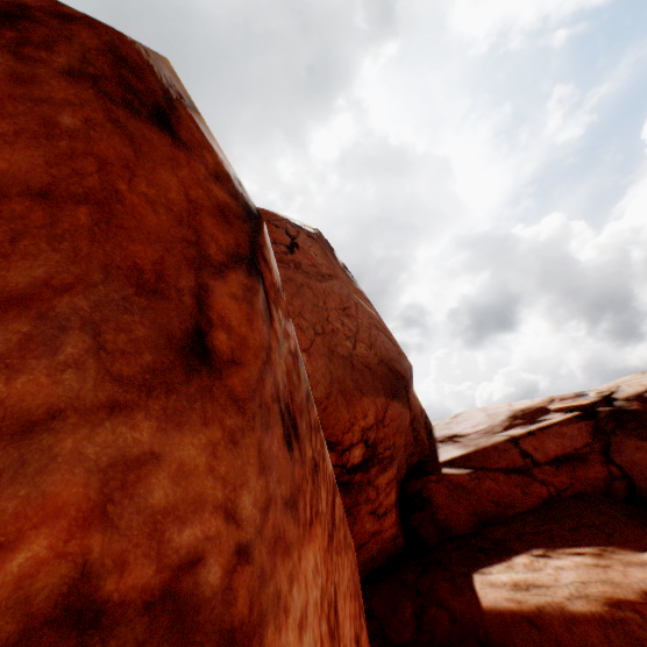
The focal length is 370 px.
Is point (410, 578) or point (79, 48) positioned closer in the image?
point (79, 48)

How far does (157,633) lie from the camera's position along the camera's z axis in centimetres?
116

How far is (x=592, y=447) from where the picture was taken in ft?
40.1

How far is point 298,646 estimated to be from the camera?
2042mm

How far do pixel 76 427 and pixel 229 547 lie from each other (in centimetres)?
80

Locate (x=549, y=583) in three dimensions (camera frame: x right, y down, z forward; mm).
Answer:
(4866, 5600, 8177)

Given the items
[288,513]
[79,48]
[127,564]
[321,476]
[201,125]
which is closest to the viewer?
[127,564]

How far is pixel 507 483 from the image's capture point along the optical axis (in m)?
11.6

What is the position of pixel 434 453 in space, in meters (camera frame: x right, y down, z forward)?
(3.94, 4.61, 13.38)

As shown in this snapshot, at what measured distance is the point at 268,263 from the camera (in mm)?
2647

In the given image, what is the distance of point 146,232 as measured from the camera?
1639mm

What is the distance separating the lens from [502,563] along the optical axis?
899 centimetres

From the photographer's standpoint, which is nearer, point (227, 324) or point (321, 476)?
point (227, 324)

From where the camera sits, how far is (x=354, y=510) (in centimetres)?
986

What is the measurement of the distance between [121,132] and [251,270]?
0.98 meters

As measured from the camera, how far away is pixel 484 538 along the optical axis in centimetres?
1001

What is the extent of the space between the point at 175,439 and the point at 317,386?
7.81 m

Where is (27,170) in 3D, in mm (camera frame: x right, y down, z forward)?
(-1079, -557, 1328)

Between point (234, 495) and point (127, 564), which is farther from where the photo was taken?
point (234, 495)

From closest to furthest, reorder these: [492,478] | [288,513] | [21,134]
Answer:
[21,134], [288,513], [492,478]

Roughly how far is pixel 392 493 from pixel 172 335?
10.3 m

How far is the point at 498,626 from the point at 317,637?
736 cm

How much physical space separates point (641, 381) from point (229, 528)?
698 inches
